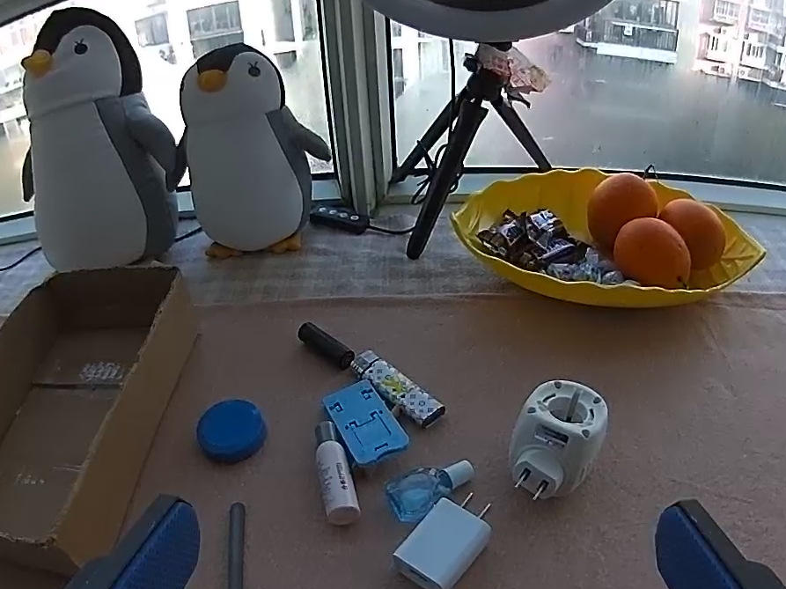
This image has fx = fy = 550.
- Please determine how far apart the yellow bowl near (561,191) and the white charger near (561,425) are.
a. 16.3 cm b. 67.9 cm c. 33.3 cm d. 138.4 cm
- c.
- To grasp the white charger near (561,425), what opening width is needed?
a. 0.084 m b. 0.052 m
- b.
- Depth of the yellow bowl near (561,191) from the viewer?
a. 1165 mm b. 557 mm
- b.
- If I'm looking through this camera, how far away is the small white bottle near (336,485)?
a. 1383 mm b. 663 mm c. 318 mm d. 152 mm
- c.
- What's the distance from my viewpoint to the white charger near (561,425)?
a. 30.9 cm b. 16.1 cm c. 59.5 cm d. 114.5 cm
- a.
